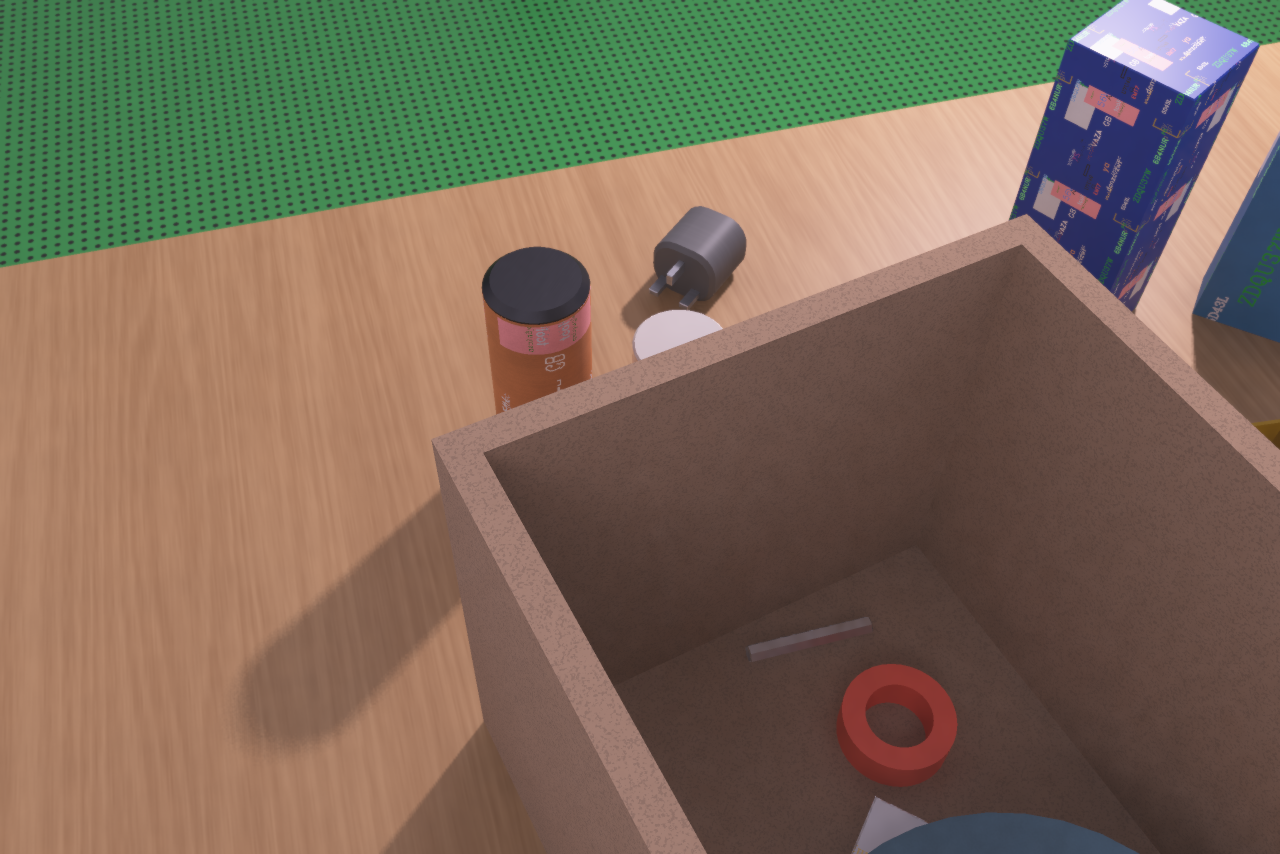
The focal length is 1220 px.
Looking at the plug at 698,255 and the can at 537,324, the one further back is the plug.
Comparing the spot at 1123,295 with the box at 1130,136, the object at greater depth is the spot at 1123,295.
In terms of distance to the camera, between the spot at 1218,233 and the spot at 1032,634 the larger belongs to the spot at 1218,233.
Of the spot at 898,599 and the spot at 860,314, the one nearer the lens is the spot at 860,314.
